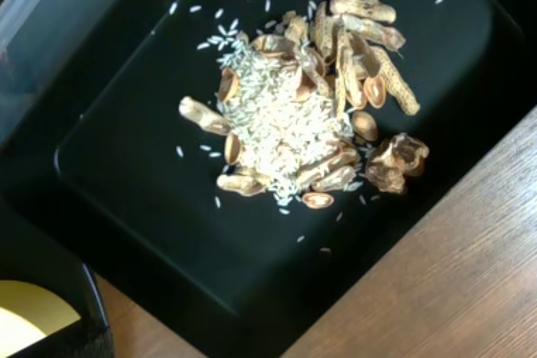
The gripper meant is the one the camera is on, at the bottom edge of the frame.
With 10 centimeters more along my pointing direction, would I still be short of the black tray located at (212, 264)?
Yes.
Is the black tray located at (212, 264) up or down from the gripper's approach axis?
Down.
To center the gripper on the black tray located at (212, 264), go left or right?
Left.
